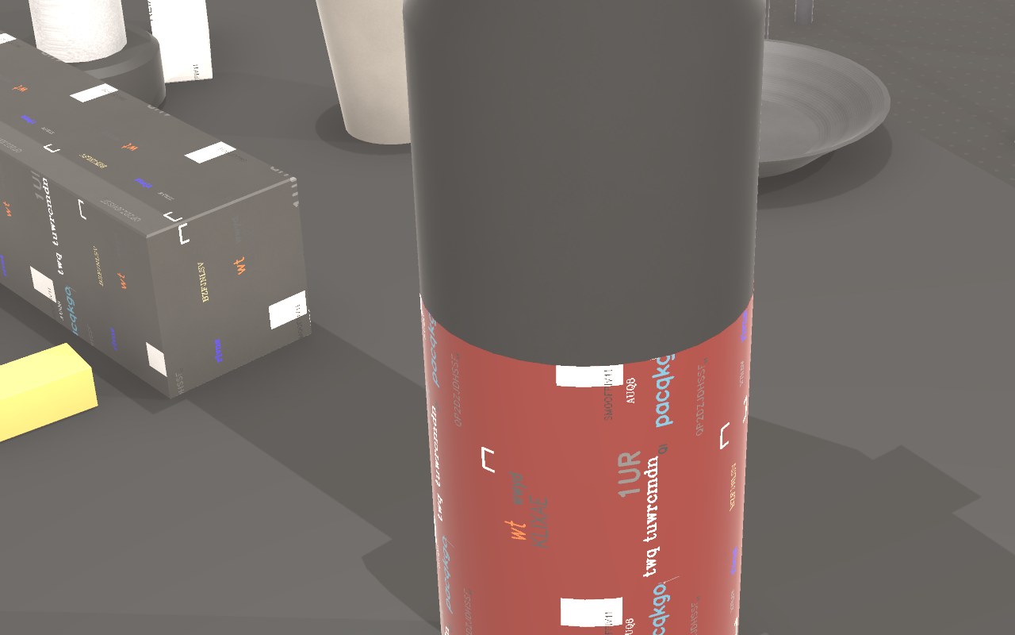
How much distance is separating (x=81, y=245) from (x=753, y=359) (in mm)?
276

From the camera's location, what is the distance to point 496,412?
0.45 meters

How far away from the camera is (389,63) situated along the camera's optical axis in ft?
2.92

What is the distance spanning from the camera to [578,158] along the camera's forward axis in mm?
409

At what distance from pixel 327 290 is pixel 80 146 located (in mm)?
122

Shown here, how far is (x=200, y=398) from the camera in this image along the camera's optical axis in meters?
0.72

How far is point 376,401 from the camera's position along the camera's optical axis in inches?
28.02

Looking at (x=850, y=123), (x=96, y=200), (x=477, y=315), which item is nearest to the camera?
(x=477, y=315)

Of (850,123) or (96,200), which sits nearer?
(96,200)

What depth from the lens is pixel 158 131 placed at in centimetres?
76.3

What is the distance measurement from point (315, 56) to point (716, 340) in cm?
61.8

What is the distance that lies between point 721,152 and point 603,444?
0.262ft

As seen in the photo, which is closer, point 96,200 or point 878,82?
point 96,200

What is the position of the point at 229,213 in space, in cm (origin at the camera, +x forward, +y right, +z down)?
(70.3, -10.9, -4.1)

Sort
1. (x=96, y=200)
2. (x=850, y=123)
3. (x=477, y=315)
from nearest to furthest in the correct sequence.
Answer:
(x=477, y=315) → (x=96, y=200) → (x=850, y=123)

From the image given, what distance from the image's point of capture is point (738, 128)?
1.395 ft

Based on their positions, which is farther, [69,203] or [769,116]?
[769,116]

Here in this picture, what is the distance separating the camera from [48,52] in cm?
93.6

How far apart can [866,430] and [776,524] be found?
0.07 meters

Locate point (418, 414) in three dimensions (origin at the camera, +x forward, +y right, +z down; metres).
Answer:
(0.703, -0.035, 0.038)

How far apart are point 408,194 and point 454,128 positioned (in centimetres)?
45.2

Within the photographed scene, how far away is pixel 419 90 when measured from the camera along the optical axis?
42.8 cm

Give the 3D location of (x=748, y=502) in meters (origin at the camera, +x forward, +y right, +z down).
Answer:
(0.647, 0.087, 0.066)
